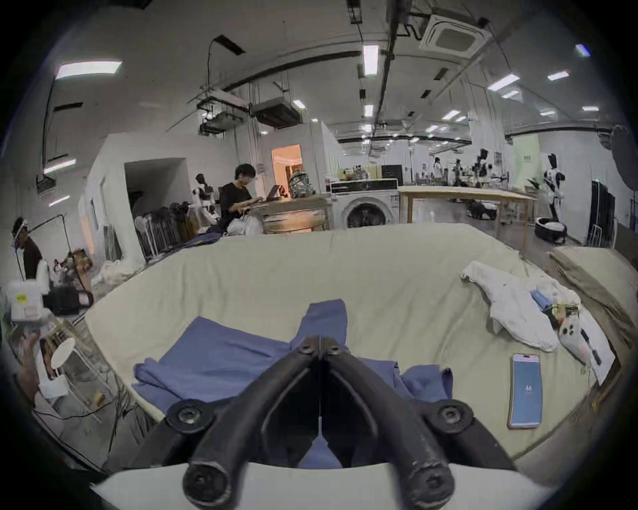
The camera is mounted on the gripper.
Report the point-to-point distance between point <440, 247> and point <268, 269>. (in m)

Somewhere around 0.72 meters.

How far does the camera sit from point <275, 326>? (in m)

Its depth is about 0.42 meters.

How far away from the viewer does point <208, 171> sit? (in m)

4.90 meters from the camera.

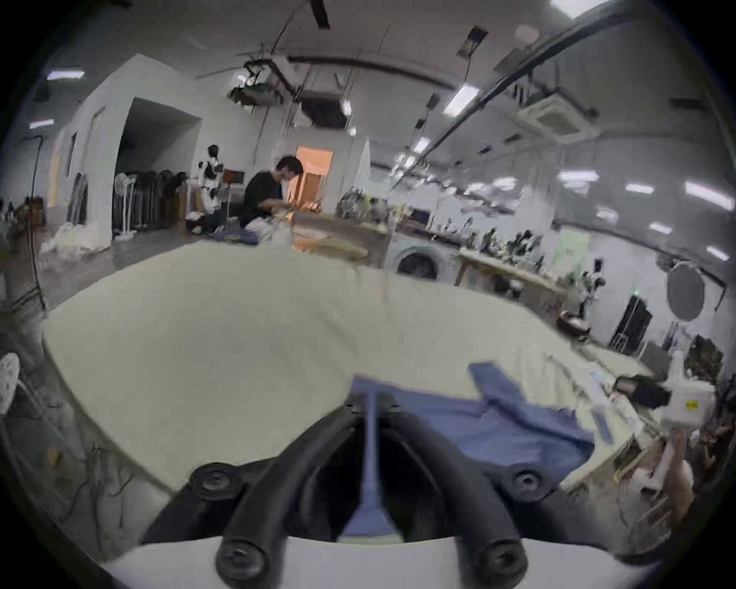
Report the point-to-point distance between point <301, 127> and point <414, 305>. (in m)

Somewhere around 7.18 meters.

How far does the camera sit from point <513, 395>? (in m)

Its depth is about 0.43 meters.

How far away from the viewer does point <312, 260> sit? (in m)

1.03 meters from the camera.

